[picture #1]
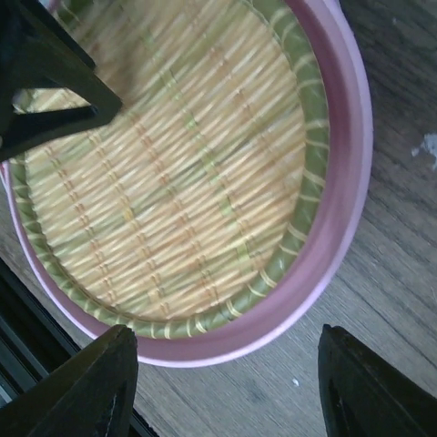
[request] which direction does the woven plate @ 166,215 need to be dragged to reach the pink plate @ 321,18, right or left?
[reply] right
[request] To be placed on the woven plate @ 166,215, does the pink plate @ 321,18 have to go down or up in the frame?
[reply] down
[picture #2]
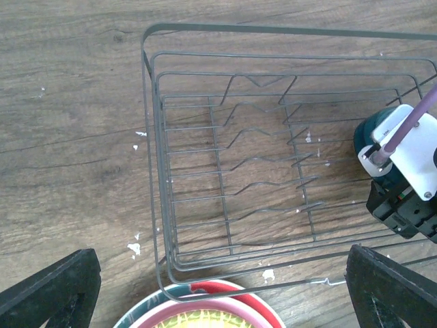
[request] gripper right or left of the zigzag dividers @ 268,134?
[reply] left
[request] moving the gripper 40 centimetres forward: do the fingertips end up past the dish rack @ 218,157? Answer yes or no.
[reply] yes
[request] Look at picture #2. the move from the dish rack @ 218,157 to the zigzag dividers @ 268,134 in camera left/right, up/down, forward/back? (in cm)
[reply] right by 7.0 centimetres, up by 3.4 centimetres, forward by 2.4 centimetres
